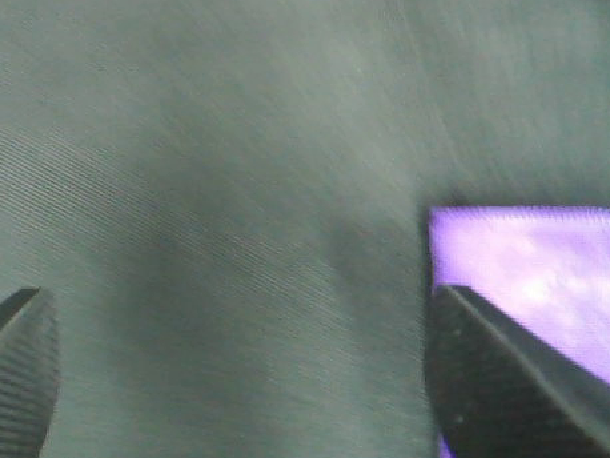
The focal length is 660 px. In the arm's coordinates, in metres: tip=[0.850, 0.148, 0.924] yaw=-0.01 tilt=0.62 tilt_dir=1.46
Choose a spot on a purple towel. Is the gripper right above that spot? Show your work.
Purple towel: pixel (581, 276)
Going straight down, the gripper lands at: (202, 333)
Gap right in the picture ≈ 0.184 m
Gap up in the picture ≈ 0.030 m
Picture right, in the arm's axes = (cos(yaw), sin(yaw)) = (cos(-0.01), sin(-0.01)) = (1.000, -0.010)
Picture up, in the arm's axes = (-sin(yaw), cos(yaw)) = (0.010, 1.000)
Move = gap right · picture right + gap up · picture up = 0.184 · (1.000, -0.010) + 0.030 · (0.010, 1.000) = (0.184, 0.028) m
New position = tip + move = (0.850, 0.148) + (0.184, 0.028) = (1.034, 0.176) m
Distance to move = √(0.184² + 0.028²) = 0.186 m
Lined up (within 0.02 m)? 0.186 ≥ 0.02, so no
